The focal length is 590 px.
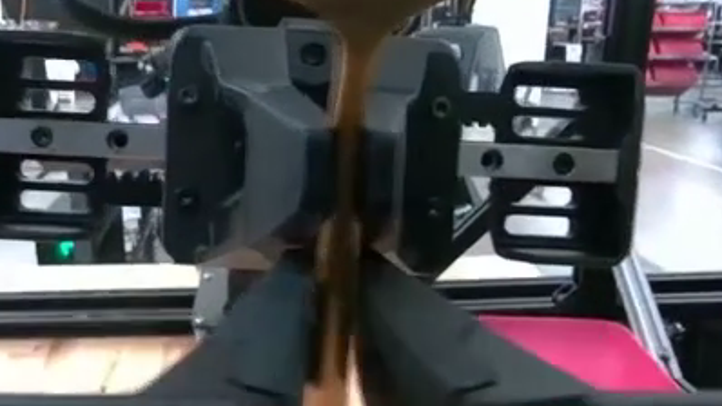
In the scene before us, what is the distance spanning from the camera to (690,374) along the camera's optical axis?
686 mm

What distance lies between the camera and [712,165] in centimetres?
442.7

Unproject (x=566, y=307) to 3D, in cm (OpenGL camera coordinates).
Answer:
(21.0, -10.7, -65.0)

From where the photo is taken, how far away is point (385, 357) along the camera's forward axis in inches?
3.24

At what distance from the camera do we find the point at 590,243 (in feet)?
0.589

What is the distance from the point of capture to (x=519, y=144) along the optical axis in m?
0.172

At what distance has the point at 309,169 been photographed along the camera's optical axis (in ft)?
0.278

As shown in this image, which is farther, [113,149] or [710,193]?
[710,193]

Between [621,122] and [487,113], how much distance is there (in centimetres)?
3.7

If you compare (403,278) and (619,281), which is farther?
(619,281)

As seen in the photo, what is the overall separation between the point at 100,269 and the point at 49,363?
0.189 m

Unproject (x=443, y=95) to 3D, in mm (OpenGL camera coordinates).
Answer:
(20, 26, -147)

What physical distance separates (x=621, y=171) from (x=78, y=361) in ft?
1.715

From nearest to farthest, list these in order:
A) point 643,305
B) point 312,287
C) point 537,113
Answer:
point 312,287, point 537,113, point 643,305

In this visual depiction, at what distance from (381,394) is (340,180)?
3.2 centimetres

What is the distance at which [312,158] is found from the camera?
3.34 inches

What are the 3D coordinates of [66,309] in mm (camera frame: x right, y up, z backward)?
(-322, -117, -610)

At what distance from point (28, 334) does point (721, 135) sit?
220.21 inches

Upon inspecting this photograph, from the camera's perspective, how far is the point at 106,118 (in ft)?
0.511

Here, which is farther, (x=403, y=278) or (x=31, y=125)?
(x=31, y=125)

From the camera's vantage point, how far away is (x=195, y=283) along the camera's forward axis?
0.682 metres

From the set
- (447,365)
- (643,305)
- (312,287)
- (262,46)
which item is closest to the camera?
(447,365)

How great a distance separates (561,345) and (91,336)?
0.445m
